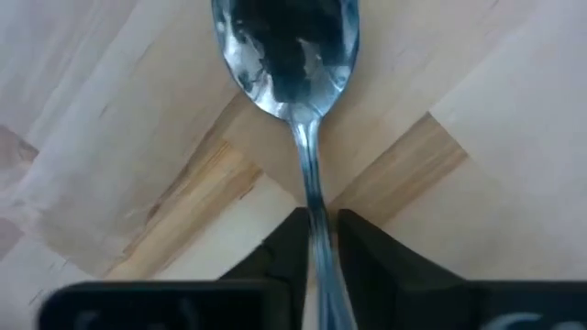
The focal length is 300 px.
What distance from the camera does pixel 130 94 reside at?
102 millimetres

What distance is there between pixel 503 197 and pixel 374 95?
0.06 metres

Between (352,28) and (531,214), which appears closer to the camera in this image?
(352,28)

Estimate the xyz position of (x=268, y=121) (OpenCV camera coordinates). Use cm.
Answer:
(-0.9, -1.5, 9.7)

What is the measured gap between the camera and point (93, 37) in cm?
9.8

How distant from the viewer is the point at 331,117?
94mm

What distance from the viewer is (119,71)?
0.328ft

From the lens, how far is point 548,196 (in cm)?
9.9

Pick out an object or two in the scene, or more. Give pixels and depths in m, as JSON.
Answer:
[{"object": "spoon", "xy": [289, 55], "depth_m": 0.082}]

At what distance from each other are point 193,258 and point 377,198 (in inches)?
2.89

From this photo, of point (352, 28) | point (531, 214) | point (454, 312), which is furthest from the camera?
point (531, 214)

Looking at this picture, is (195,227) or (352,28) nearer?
(352,28)

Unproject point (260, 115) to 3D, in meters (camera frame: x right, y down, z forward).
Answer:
(-0.012, -0.017, 0.096)

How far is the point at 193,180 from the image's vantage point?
0.352 ft

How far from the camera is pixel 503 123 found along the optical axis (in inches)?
3.66

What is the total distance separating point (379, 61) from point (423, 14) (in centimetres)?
2.1

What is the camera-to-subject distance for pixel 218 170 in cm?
10.6

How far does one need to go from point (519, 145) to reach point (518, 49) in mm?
30
